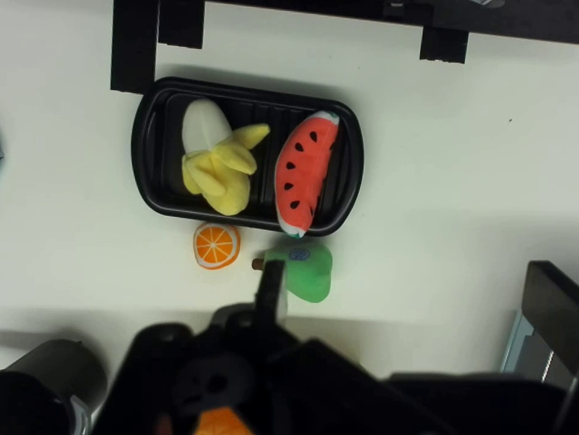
Query: I want to know how far the banana toy at <216, 162> is from the camera. (in cm)
Result: About 47.4 cm
Query: The spot at <192, 322> and the watermelon slice at <306, 172>: which of them is farther from the lens?
Result: The spot at <192, 322>
Query: please estimate depth for the black pan at <262, 187>
(in cm)
Result: About 52.5 cm
Query: How far off is the spot at <561, 302> from whoever took this picture? (in cm)
Result: About 12.9 cm
Query: What's the camera's distance to the spot at <386, 179>? (in cm)
Result: About 51.3 cm
Query: So how far away from us is the spot at <229, 156> in this picture? (in cm)
Result: About 46.9 cm
